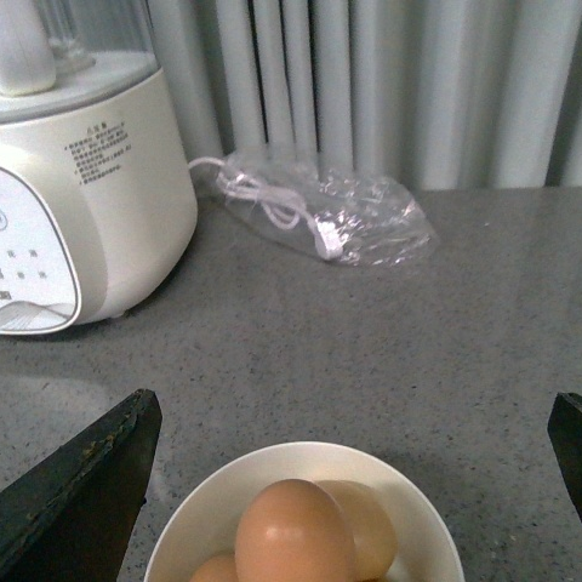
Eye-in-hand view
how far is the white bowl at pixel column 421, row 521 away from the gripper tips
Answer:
12.1 centimeters
